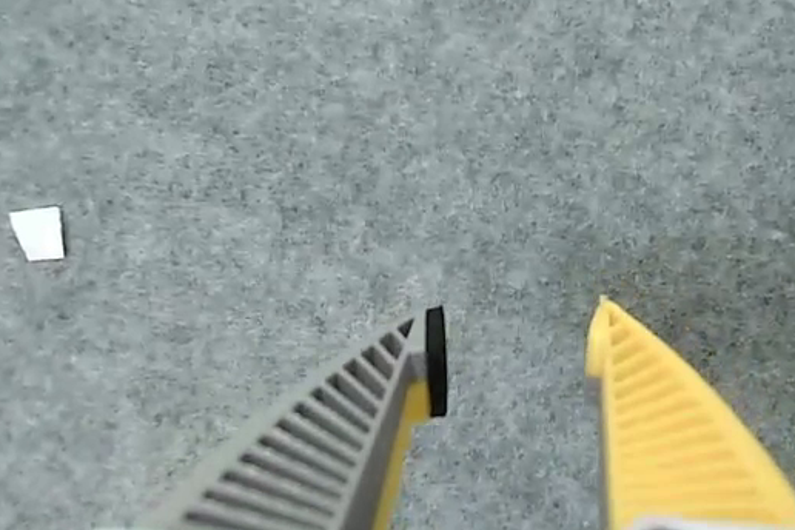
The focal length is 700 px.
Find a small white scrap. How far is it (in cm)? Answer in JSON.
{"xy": [37, 233], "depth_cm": 19.1}
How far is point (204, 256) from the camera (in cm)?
19.0
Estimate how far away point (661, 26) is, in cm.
18.9
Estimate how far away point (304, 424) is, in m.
0.097
